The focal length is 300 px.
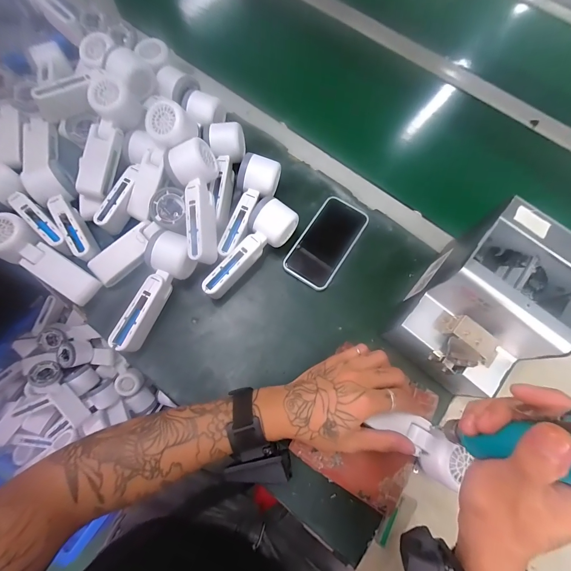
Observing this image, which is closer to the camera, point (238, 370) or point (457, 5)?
point (238, 370)

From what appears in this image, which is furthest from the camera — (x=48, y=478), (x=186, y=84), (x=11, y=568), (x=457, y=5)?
(x=457, y=5)

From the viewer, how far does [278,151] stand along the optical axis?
490mm

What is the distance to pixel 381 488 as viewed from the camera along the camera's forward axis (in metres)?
0.328

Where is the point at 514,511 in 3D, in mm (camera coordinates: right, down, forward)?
(149, 147, 195)

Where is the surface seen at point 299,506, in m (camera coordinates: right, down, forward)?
(0.017, 0.258, 0.350)

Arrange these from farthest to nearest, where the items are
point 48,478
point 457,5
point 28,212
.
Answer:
point 457,5
point 28,212
point 48,478

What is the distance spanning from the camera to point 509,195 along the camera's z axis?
0.733 meters

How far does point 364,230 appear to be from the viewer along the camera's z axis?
1.486ft

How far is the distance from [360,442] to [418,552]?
0.090m

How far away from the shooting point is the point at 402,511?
1.167ft

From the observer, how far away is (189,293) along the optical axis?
419mm

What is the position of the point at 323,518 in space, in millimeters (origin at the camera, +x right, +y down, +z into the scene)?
(45, 272, 350)

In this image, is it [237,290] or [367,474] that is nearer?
[367,474]

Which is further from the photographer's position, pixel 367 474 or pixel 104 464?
pixel 367 474

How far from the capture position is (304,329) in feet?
1.361

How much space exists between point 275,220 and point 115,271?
22.7 cm

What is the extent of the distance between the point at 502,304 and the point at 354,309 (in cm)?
17.6

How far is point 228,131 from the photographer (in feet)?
1.441

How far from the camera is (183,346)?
0.397 metres

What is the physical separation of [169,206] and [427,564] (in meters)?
0.457

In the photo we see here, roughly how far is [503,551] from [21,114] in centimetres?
74.6

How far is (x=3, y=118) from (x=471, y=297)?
26.95 inches
